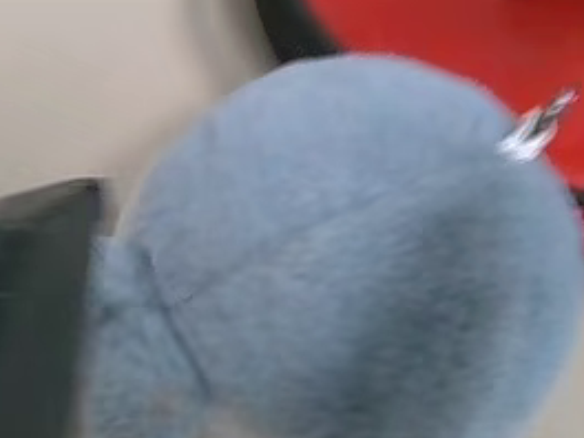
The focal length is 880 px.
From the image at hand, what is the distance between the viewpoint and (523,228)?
119 millimetres

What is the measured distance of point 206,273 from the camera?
0.115m

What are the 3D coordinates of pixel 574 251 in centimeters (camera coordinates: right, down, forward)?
(3.9, 0.4, 12.3)

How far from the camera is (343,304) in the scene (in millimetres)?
114

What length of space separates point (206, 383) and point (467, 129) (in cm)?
5.0

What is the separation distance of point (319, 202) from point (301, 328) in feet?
0.055

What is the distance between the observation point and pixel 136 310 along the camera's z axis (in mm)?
113

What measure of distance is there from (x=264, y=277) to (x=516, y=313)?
34 mm

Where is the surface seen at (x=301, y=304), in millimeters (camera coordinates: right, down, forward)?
(1, 11, 114)

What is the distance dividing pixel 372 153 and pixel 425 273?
18mm

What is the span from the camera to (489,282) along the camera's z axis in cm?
11.7

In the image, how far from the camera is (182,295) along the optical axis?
0.377 ft

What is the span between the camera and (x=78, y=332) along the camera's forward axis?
9.1cm

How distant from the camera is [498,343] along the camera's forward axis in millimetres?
116

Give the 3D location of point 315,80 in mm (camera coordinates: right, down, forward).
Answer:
(3, -20, 126)

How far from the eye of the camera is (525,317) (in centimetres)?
11.7
